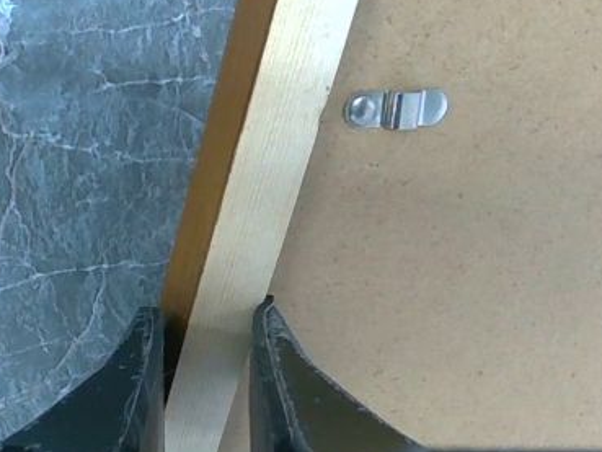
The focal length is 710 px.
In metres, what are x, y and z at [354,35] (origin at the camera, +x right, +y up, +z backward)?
(0.010, 0.036, -0.138)

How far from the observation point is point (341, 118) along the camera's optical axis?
14.4cm

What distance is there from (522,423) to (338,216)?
9.3 centimetres

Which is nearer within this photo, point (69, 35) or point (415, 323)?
point (69, 35)

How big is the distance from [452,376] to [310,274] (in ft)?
0.177

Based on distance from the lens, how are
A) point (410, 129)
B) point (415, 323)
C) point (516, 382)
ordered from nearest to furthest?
point (410, 129) → point (415, 323) → point (516, 382)

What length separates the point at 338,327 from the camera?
0.541 feet

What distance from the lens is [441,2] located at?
0.465 feet

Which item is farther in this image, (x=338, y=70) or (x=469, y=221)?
(x=469, y=221)

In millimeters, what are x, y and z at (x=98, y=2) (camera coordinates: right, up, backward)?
(-37, 41, -125)

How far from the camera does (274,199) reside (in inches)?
5.32

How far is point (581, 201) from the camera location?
0.581 feet

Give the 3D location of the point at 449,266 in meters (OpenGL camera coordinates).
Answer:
(0.034, -0.010, -0.169)

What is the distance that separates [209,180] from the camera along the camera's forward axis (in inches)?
5.29

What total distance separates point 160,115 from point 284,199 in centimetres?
3.0

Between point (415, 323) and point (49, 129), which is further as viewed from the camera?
point (415, 323)

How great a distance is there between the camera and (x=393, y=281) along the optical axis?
0.542 ft

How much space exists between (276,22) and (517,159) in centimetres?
7.0

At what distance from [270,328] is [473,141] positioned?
0.215 feet

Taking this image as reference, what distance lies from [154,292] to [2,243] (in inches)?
1.35

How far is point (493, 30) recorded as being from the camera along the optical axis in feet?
0.488

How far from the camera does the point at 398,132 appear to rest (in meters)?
0.150

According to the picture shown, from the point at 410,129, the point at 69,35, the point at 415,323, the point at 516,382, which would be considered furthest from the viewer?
the point at 516,382
